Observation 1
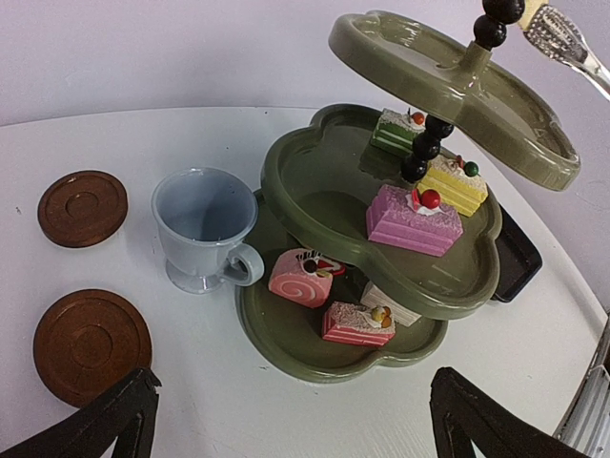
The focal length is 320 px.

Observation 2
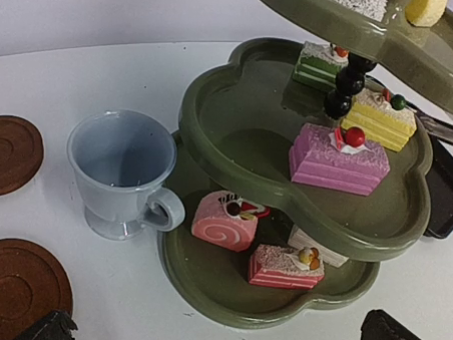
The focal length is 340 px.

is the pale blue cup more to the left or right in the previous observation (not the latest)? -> left
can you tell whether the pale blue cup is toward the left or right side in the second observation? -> left
